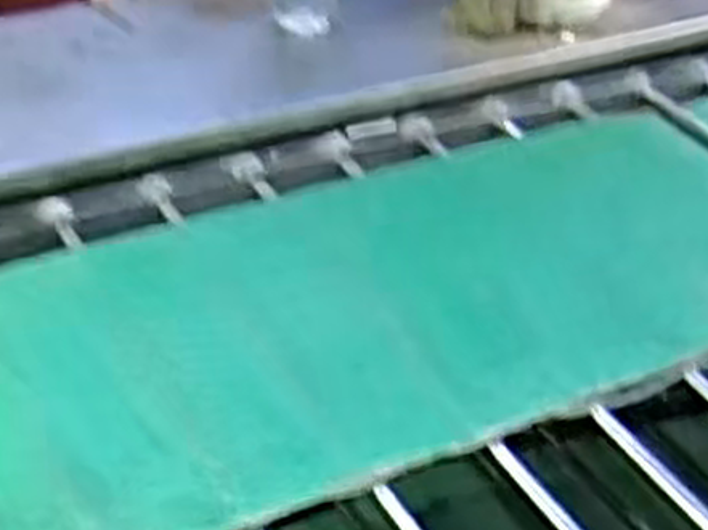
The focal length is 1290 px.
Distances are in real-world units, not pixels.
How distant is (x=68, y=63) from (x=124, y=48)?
4.6cm

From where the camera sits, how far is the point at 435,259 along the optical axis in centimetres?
85.4

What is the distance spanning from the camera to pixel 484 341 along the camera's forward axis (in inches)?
30.30

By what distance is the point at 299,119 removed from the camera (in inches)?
38.05

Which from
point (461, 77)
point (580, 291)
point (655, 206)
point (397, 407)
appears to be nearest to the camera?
point (397, 407)

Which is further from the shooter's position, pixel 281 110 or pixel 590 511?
pixel 590 511

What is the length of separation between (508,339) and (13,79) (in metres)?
0.445

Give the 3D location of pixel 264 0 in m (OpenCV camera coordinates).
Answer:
(-0.073, -0.217, 1.090)

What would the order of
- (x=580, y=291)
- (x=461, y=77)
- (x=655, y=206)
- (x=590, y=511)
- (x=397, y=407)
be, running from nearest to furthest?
(x=397, y=407), (x=580, y=291), (x=655, y=206), (x=461, y=77), (x=590, y=511)

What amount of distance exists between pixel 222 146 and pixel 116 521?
1.192 ft

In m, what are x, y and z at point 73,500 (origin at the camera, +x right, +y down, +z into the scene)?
(-0.144, 0.121, 0.665)

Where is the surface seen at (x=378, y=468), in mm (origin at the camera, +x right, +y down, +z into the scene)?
(13, 108, 675)

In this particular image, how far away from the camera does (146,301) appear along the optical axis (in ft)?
2.652

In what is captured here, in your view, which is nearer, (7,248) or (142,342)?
(142,342)

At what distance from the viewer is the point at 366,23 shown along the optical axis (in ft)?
3.494

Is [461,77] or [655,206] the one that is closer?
[655,206]

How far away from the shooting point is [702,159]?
99.2 centimetres

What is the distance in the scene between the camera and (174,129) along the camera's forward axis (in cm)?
98.9

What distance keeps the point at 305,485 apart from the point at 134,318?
18.4 cm

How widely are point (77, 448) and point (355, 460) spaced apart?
14.9 cm

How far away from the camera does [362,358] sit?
758 millimetres

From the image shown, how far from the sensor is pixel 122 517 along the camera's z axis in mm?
655

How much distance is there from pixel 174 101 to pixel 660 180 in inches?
14.69
